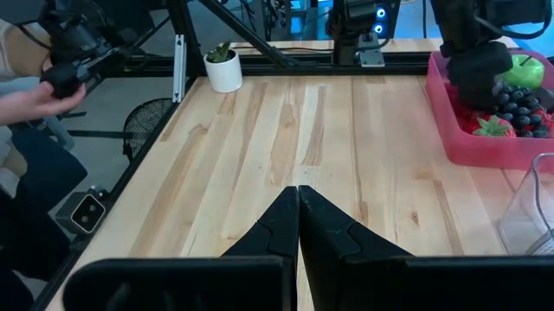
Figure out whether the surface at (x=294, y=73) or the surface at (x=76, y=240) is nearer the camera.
the surface at (x=76, y=240)
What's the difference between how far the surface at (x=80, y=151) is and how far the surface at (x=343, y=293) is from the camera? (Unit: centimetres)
about 180.7cm
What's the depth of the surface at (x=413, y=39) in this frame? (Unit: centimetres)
about 72.9cm
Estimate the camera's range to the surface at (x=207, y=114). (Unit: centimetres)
about 58.8cm
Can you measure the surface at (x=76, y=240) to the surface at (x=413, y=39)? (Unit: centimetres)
about 83.5cm
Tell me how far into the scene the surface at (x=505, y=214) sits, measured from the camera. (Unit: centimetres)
about 36.5cm
